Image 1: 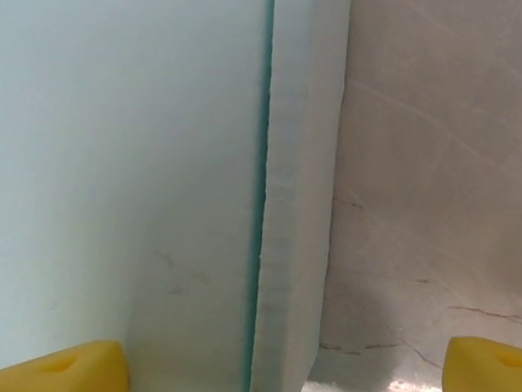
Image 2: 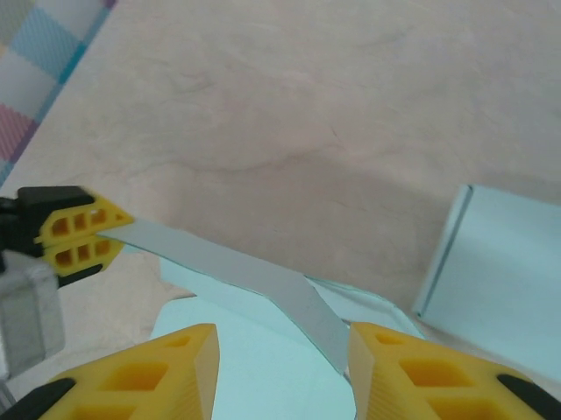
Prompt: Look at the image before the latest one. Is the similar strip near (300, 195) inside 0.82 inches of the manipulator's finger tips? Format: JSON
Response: {"result": false}

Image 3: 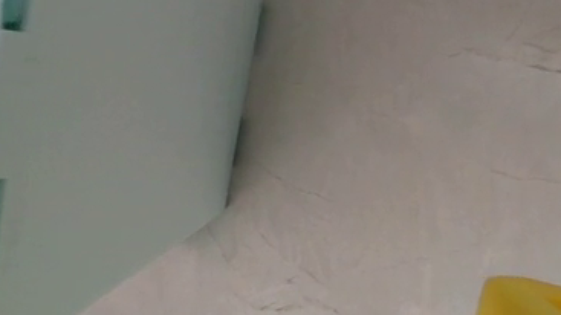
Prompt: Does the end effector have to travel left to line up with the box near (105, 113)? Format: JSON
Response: {"result": true}

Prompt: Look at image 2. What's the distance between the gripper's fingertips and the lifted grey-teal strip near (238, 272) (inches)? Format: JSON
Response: {"result_in": 3.7}

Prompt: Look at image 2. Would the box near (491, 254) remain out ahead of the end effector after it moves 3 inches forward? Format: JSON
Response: {"result": true}

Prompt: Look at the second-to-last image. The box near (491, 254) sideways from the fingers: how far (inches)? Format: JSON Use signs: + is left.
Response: {"left_in": -5.5}

